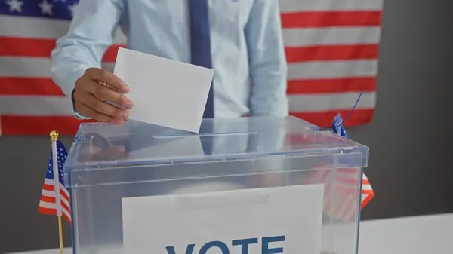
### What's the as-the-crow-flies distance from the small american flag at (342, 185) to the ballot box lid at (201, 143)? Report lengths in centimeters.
Best guess: 20.8 cm.

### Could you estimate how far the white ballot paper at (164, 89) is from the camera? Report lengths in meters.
About 1.001 m from the camera.

